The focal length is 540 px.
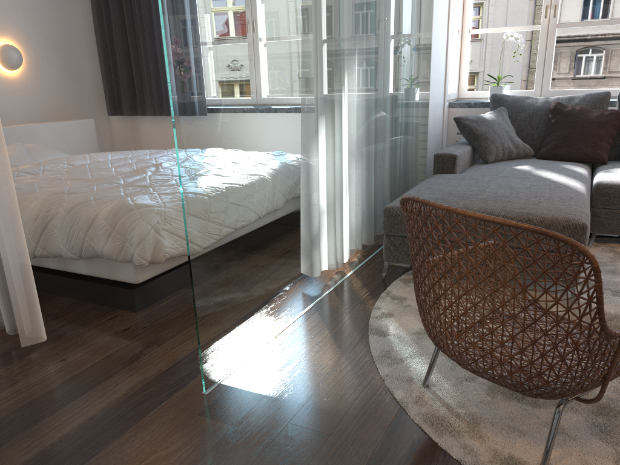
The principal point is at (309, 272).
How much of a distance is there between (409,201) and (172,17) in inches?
33.9

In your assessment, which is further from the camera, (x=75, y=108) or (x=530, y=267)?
(x=75, y=108)

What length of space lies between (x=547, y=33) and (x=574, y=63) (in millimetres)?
56582

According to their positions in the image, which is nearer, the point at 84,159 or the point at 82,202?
the point at 82,202

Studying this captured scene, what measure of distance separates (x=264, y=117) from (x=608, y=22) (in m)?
3.53

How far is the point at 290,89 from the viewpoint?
7.08 feet

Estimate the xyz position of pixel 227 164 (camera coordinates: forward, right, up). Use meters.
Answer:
(1.85, -0.28, 0.37)

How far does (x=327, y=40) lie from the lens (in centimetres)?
239

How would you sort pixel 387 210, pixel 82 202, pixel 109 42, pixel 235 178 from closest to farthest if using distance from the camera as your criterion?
pixel 235 178, pixel 82 202, pixel 387 210, pixel 109 42

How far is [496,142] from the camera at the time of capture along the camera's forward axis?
148 inches

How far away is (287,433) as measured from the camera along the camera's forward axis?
1.68 m

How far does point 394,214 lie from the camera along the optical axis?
275 centimetres

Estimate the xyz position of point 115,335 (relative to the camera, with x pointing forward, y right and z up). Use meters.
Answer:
(2.37, -0.86, -0.28)

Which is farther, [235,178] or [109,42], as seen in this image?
[109,42]

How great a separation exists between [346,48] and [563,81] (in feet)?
194

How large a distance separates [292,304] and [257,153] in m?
0.73

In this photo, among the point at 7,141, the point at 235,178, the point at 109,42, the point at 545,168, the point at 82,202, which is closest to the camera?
the point at 235,178

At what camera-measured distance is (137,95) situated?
500 cm

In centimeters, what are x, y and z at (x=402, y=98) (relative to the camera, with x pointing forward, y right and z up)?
(343, 59, 111)

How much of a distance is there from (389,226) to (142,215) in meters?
1.22

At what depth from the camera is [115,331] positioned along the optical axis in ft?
7.90

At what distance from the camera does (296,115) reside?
7.33ft

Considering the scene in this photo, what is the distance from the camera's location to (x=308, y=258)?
2.51 meters
